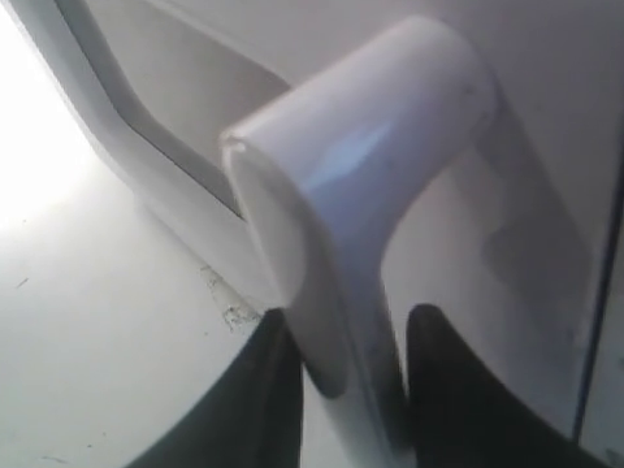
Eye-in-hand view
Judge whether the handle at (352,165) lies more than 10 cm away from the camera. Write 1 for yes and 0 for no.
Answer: 0
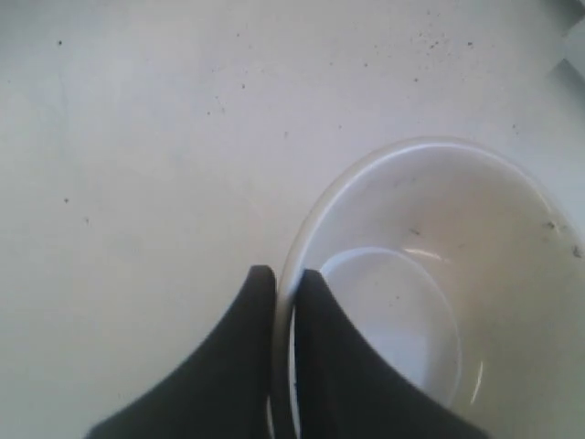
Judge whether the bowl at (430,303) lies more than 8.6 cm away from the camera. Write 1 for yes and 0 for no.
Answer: 1
